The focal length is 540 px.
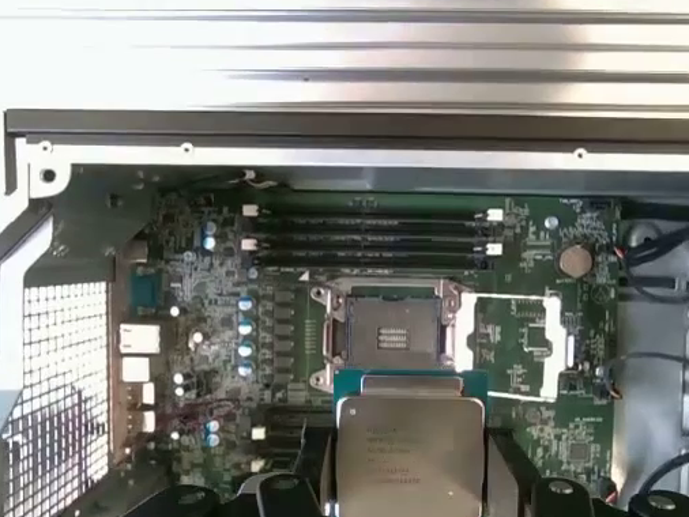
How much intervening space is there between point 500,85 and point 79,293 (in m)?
0.23

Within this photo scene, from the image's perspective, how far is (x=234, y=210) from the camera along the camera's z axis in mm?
344

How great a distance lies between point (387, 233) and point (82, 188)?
0.572 ft

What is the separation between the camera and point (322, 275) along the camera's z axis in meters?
0.34

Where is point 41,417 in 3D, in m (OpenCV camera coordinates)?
(-0.138, 0.072, 0.245)

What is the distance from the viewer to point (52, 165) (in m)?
0.20

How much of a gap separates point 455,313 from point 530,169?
6.16 inches

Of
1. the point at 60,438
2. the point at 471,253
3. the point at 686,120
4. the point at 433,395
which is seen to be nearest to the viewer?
the point at 433,395

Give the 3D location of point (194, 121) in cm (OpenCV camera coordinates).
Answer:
(-5.2, -4.7, 19.1)

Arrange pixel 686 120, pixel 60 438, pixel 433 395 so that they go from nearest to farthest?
1. pixel 433 395
2. pixel 686 120
3. pixel 60 438

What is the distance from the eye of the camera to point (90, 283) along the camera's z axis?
0.29m

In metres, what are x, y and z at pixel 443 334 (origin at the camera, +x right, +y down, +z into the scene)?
(0.062, 0.048, 0.335)

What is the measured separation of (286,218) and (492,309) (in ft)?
0.47

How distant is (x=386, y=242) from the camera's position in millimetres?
339

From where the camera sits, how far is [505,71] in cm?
18.5

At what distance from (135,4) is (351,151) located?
89mm

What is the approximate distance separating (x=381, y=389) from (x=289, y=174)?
178mm

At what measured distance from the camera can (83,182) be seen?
0.753 ft

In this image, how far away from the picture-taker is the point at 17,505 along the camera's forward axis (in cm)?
22.1

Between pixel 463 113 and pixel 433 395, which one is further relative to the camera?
pixel 463 113

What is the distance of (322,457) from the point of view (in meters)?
0.13

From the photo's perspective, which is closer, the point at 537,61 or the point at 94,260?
the point at 537,61

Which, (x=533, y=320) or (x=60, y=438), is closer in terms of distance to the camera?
(x=60, y=438)
